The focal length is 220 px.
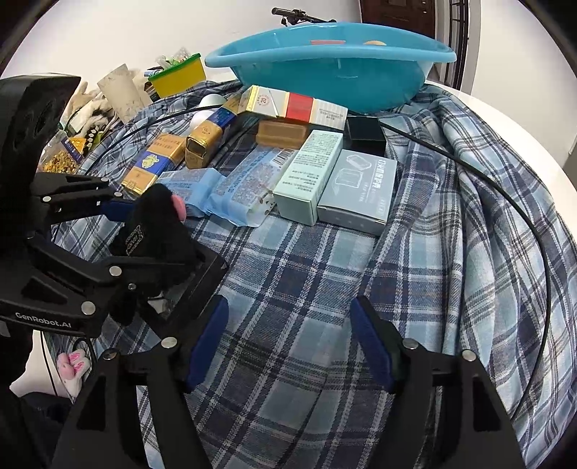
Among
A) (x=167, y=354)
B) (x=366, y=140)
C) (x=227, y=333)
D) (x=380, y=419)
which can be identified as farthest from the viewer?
(x=366, y=140)

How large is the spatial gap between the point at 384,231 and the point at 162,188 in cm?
14.7

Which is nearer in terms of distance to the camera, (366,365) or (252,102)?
(366,365)

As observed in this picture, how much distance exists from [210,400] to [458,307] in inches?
6.18

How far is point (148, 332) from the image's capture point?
0.134 meters

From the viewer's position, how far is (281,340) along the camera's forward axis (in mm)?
120

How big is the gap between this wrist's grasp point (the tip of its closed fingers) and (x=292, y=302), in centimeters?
0.3

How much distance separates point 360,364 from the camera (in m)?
0.104

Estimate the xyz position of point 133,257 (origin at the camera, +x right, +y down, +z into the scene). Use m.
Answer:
(-0.083, 0.009, 0.100)

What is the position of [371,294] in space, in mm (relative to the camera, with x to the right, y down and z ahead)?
(50, 31, 122)

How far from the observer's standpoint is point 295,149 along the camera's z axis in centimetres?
16.7

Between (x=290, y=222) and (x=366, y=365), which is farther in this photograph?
(x=290, y=222)

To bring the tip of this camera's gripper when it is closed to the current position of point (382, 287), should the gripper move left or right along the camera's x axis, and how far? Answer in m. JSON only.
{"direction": "right", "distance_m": 0.056}

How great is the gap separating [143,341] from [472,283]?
0.226m

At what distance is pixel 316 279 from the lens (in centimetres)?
13.6

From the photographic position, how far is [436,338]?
0.099 metres

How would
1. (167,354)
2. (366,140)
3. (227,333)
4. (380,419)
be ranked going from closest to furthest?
(167,354) < (380,419) < (227,333) < (366,140)

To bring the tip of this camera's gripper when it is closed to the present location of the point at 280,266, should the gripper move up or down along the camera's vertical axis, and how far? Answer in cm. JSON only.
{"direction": "up", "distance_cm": 2.0}

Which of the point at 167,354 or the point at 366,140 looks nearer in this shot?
the point at 167,354

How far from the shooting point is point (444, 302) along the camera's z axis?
0.110 m

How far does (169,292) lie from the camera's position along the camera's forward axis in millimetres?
133

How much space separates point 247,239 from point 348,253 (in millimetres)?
72

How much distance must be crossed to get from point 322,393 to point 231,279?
93 millimetres

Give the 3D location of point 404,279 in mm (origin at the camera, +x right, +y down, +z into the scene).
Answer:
(73, 23, 123)

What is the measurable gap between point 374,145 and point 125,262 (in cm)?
18.8

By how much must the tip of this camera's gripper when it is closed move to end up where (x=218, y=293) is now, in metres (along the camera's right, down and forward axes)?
(-0.047, -0.002, 0.013)

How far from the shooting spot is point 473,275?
0.095 metres
